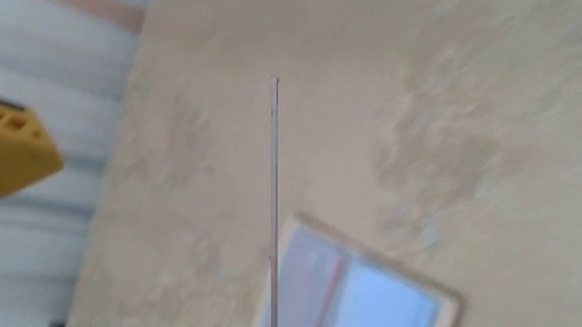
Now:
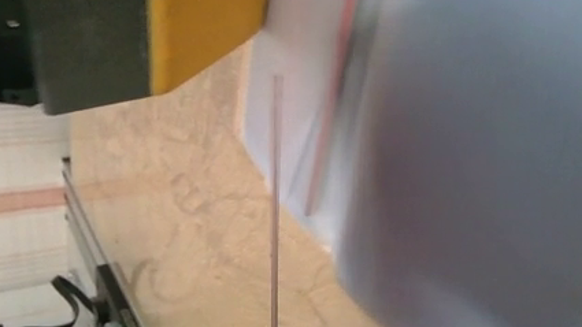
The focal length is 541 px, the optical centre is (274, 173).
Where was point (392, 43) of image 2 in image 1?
[330, 310]
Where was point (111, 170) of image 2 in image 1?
out of view
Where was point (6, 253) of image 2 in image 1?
out of view
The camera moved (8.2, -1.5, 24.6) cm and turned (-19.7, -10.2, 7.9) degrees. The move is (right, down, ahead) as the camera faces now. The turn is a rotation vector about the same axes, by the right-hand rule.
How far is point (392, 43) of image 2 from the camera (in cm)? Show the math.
Match in image 1: (330, 310)
Lens distortion: small
Without the rotation = (330, 310) rotated by (19.7, 10.2, -7.9) degrees = (434, 107)
Shift in y = 107 - 43 = 64 px
Pixels from centre = 107 - 173 = -66 px
Depth = (focal length · move down - pixels from centre · move ahead) / shift = (541 · (-1.5) - (-66) · 24.6) / 64 = (-811.5 - (-1623.6)) / 64 = 812.1 / 64 = 12.7 cm
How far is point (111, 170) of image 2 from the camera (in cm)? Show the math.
Match in image 1: out of view, so can't triangulate
Depth by eye ≈ 41.5 cm
